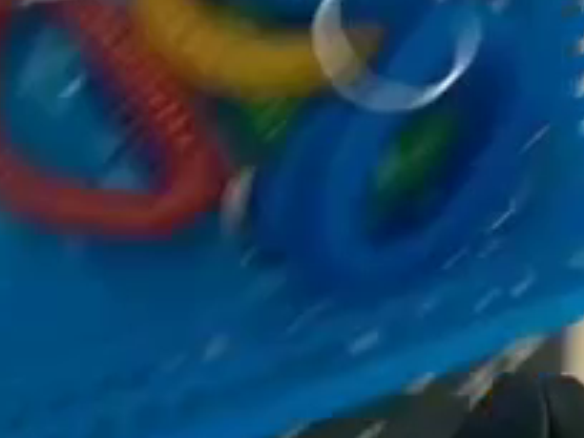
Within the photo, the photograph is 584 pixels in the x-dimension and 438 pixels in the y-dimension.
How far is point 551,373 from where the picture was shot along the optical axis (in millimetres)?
339

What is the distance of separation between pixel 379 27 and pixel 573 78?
0.192 feet

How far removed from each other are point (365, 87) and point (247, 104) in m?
0.037

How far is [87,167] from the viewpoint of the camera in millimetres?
299

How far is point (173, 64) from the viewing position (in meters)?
0.287

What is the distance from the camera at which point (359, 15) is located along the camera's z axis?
27.3 centimetres

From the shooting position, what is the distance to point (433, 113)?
276 millimetres

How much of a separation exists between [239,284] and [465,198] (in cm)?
7.6

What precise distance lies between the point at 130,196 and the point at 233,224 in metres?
0.032

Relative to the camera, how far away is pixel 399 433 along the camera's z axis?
12.88 inches

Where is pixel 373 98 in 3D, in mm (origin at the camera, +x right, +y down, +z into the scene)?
(24, -34, 269)

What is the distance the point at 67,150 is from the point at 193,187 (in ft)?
0.141

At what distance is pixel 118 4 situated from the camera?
0.294 meters

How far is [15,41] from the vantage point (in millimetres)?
300

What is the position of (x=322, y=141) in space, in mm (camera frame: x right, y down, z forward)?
(10, -22, 270)

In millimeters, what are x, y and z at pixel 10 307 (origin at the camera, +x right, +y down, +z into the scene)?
(-81, 27, 293)

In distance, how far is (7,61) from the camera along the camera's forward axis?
0.300 m
